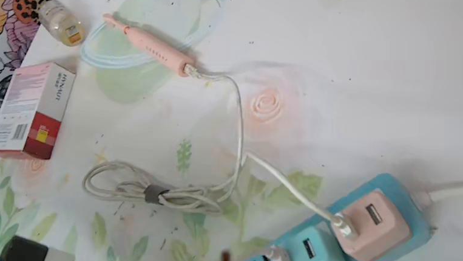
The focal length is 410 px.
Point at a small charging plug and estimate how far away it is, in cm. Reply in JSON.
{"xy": [382, 229], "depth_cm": 26.3}
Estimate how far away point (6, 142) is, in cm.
59.3
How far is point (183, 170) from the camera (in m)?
0.46
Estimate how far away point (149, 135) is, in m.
0.51
